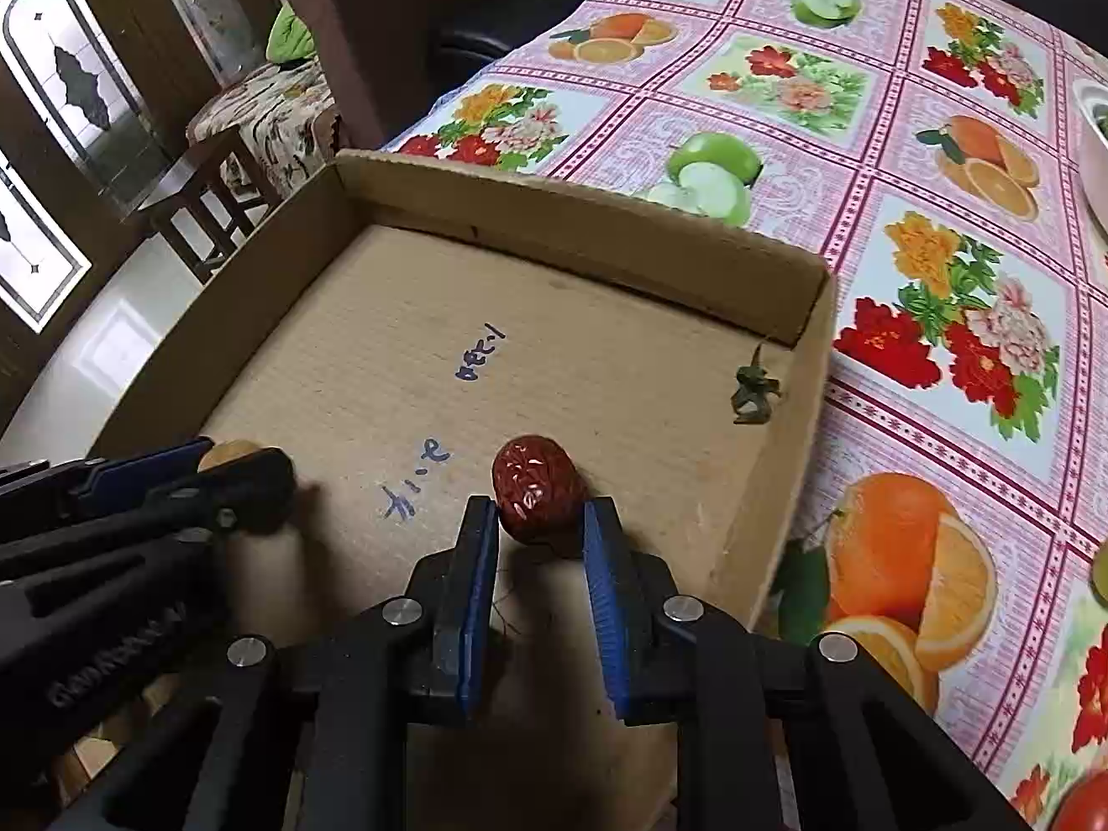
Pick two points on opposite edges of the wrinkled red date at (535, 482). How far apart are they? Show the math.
Physical span ≈ 2.5 cm
Edge pixels: (521, 436), (552, 534)
Span in the image = √((552 - 521)² + (534 - 436)²) = 103 px
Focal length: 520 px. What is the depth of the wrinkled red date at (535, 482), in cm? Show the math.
Distance from the camera = focal length × physical span / span in the image = 520 × 2.5 / 103 = 12.6 cm
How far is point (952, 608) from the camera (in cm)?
9.9
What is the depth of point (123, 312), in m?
1.868
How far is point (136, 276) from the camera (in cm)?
201.1
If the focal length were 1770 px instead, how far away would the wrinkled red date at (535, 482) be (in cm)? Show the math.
Distance from the camera = focal length × physical span / span in the image = 1770 × 2.5 / 103 = 43.0 cm
